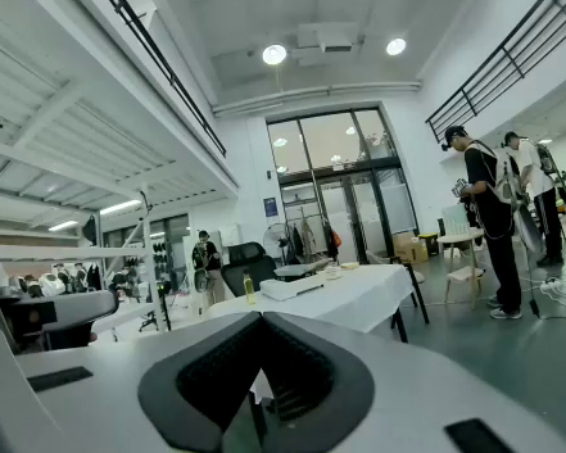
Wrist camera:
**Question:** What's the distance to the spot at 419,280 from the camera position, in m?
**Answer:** 1.63 m

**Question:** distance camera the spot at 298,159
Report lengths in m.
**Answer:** 4.87 m

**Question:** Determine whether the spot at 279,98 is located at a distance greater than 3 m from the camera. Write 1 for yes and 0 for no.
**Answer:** 1

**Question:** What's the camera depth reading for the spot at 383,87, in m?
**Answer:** 4.47 m

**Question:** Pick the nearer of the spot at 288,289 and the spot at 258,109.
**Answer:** The spot at 288,289

